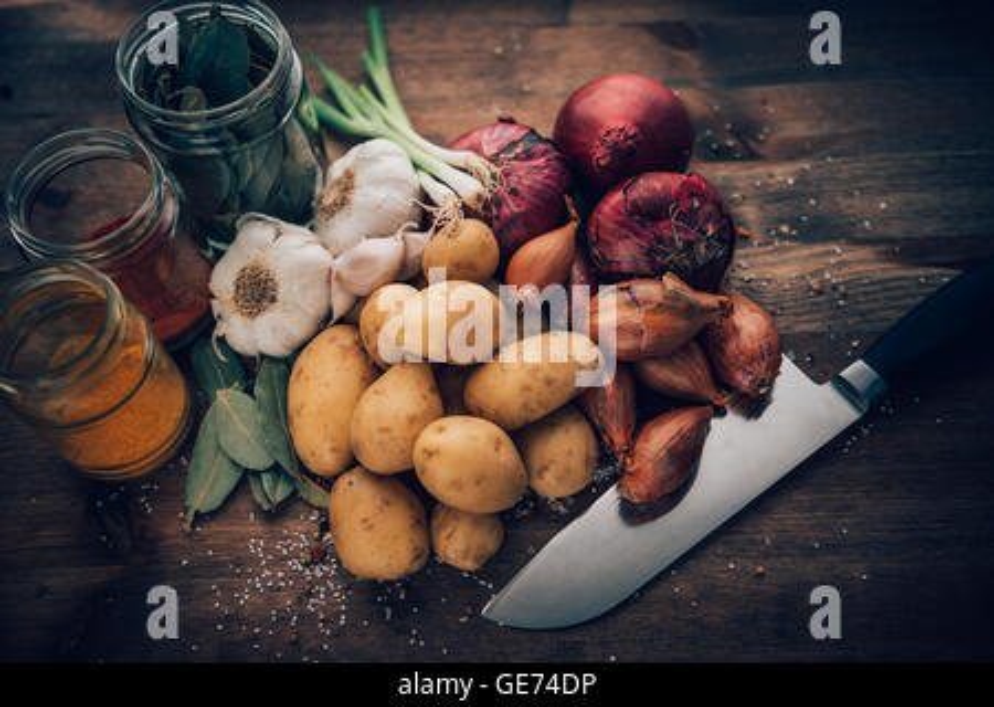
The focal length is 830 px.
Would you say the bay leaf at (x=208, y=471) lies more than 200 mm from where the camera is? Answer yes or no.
Yes.

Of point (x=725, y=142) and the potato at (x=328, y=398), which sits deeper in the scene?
Point (x=725, y=142).

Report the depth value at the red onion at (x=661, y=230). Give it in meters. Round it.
0.35 m.

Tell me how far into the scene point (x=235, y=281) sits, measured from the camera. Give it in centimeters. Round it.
36 cm.

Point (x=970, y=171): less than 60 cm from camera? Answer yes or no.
Yes.

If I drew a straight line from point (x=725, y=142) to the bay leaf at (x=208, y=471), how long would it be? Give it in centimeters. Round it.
30 cm.

